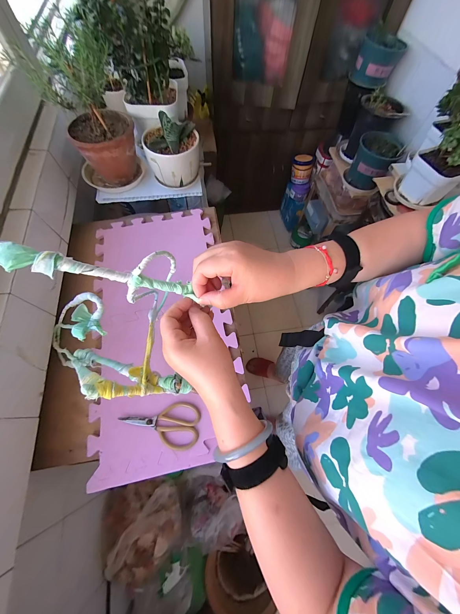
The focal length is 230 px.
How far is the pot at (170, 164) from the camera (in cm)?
61.6
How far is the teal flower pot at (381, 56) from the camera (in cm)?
104.8
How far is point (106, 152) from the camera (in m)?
0.546
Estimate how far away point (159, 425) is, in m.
0.424
